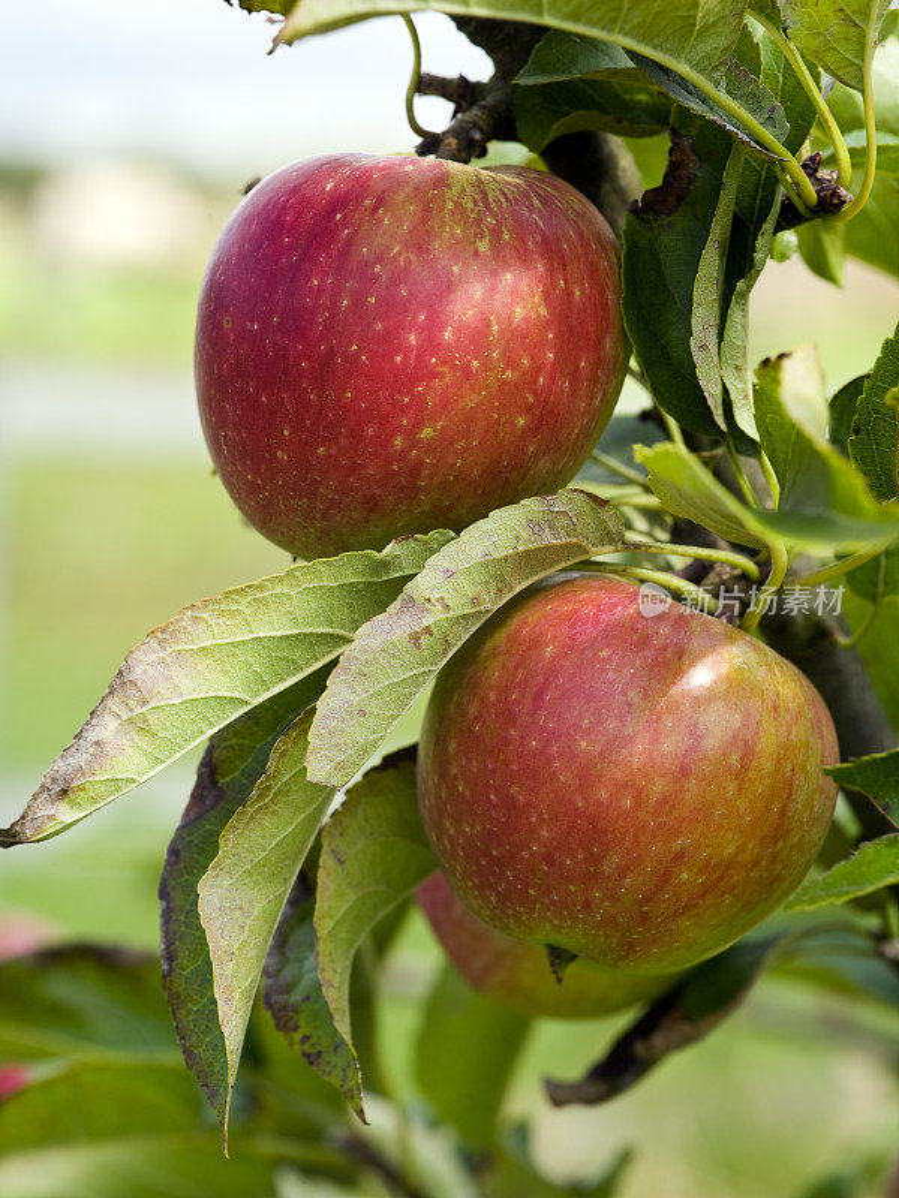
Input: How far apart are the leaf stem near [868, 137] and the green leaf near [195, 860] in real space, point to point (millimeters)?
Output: 177
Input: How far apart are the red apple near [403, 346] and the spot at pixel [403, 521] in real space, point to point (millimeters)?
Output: 33
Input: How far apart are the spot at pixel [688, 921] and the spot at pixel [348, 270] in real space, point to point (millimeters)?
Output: 130
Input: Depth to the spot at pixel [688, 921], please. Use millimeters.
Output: 357
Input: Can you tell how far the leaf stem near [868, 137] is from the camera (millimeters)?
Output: 353
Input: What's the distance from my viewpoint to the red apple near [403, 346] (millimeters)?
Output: 349
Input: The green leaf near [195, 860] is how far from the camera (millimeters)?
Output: 363
